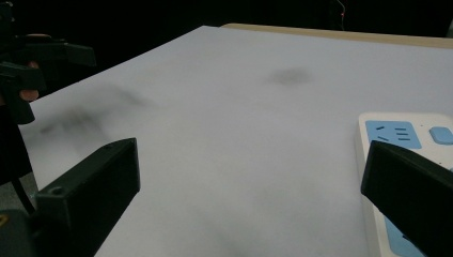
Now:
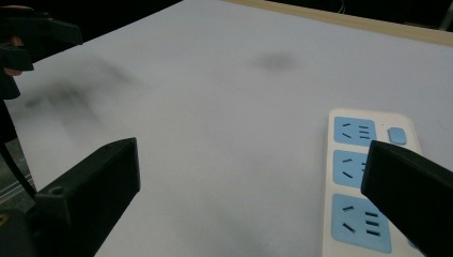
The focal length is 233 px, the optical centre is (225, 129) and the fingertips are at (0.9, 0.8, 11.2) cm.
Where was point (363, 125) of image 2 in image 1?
[400, 127]
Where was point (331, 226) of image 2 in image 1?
[389, 242]
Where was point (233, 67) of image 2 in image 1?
[246, 85]
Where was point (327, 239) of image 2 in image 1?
[386, 256]
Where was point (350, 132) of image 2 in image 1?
[387, 135]
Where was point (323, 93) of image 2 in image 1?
[345, 102]
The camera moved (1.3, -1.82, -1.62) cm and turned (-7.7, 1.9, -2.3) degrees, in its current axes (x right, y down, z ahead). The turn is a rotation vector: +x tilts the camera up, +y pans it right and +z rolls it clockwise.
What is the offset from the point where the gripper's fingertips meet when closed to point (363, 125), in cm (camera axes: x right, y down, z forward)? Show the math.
Same point in image 1: (400, 127)
Lens distortion: small
With the camera's turn undone = (400, 127) rotated by (7.7, -1.9, 2.3) degrees = (390, 103)
Shift in x = 390 - 363 = 27 px
Pixels from centre = 390 - 225 = 165 px
Depth = (focal length · move right - pixels from centre · move ahead) / shift = (233 · 1.3 - 165 · (-1.62)) / 27 = (302.9 - (-267.3)) / 27 = 570.2 / 27 = 21.1 cm
Right of the camera ≈ 12.7 cm
Down from the camera ≈ -0.3 cm
From the fingertips = (right, down, depth) - fingertips = (12.7, -0.3, 21.1) - (0.9, 0.8, 11.2) = (11.8, -1.1, 9.9) cm
Between the fingers? no
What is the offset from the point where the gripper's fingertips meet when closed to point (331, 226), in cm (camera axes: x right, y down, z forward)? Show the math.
Same point in image 1: (389, 242)
Lens distortion: small
With the camera's turn undone = (389, 242) rotated by (7.7, -1.9, 2.3) degrees = (366, 209)
Shift in x = 366 - 331 = 35 px
Pixels from centre = 366 - 225 = 141 px
Depth = (focal length · move right - pixels from centre · move ahead) / shift = (233 · 1.3 - 141 · (-1.62)) / 35 = (302.9 - (-228.42)) / 35 = 531.32 / 35 = 15.2 cm
Right of the camera = (x - centre x) · depth / focal length = (331 - 225) · 15.2 / 233 = 6.9 cm
Down from the camera = (y - centre y) · depth / focal length = (226 - 129) · 15.2 / 233 = 6.3 cm
From the fingertips = (right, down, depth) - fingertips = (6.9, 6.3, 15.2) - (0.9, 0.8, 11.2) = (6.0, 5.5, 4.0) cm
Between the fingers? no
